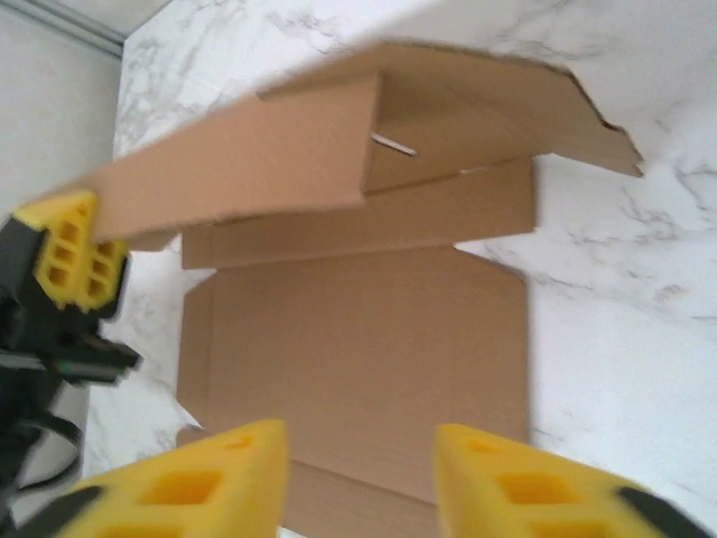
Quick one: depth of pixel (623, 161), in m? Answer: It's roughly 0.212 metres from the lens.
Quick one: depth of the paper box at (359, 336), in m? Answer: It's roughly 0.325 metres from the lens.
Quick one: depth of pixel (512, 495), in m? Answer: It's roughly 0.071 metres from the lens.
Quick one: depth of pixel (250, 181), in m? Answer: It's roughly 0.153 metres from the lens.
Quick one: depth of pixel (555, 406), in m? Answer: It's roughly 0.235 metres from the lens.
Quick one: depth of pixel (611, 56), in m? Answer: It's roughly 0.235 metres from the lens.
